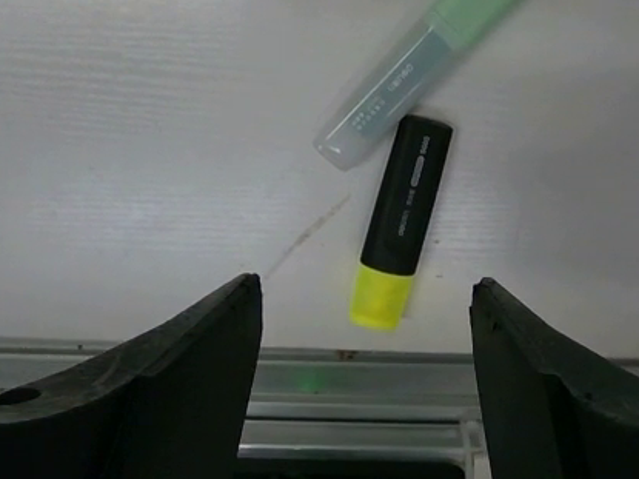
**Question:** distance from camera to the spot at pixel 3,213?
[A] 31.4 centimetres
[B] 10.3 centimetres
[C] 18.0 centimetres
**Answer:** A

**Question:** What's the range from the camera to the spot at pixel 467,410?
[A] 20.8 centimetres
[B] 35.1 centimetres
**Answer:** B

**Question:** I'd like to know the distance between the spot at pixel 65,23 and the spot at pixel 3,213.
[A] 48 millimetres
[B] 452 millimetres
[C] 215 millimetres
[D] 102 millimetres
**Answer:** D

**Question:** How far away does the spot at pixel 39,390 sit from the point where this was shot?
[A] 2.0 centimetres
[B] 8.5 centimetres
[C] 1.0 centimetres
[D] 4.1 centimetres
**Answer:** B

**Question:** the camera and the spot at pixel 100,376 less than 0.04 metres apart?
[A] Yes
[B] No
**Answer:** B

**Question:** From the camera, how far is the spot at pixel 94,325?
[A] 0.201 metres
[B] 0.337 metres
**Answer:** B

